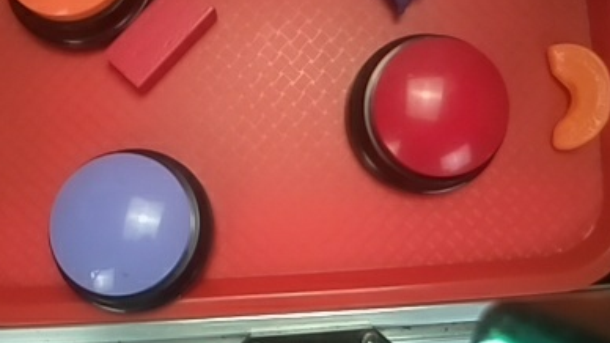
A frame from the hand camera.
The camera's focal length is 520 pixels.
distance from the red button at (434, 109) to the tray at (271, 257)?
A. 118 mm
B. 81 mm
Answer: A
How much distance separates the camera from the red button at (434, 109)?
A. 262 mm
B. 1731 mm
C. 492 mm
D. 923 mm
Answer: A
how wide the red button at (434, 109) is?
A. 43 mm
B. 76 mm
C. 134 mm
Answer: B
